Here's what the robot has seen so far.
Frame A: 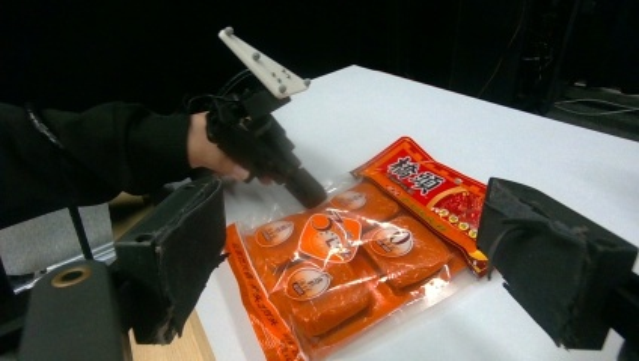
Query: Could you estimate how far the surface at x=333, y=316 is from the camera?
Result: That's 9.2 inches.
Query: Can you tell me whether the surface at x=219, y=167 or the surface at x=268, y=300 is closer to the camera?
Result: The surface at x=268, y=300.
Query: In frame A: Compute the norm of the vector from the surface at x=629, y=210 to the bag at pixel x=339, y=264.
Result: That's roughly 10.8 inches.
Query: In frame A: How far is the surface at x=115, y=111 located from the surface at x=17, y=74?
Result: Somewhere around 34.7 inches.
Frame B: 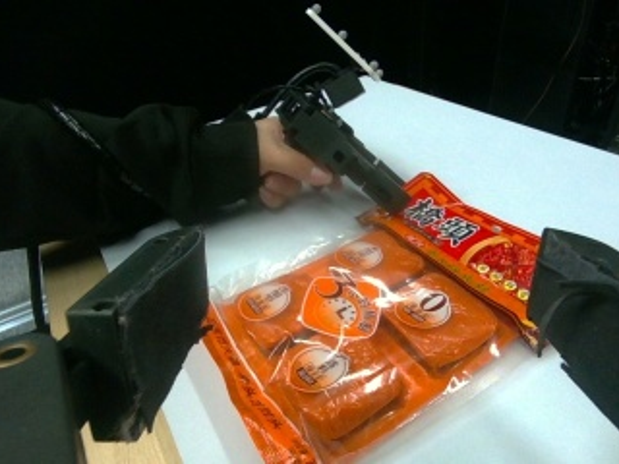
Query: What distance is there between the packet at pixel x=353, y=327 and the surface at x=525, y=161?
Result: They're about 12.2 inches apart.
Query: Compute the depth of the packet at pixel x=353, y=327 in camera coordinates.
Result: Close to 10.3 inches.
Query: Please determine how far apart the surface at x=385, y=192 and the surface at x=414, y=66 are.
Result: Approximately 55.3 inches.
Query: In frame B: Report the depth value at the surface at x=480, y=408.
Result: About 9.2 inches from the camera.
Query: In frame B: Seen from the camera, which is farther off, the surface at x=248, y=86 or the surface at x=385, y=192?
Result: The surface at x=248, y=86 is more distant.
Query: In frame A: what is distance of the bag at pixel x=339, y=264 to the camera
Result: Roughly 10.4 inches from the viewpoint.
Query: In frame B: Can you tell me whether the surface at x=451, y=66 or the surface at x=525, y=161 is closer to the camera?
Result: That's the surface at x=525, y=161.
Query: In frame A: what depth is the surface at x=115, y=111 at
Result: Somewhere near 12.6 inches.
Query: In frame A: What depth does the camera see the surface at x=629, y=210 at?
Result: I'd say 11.8 inches.
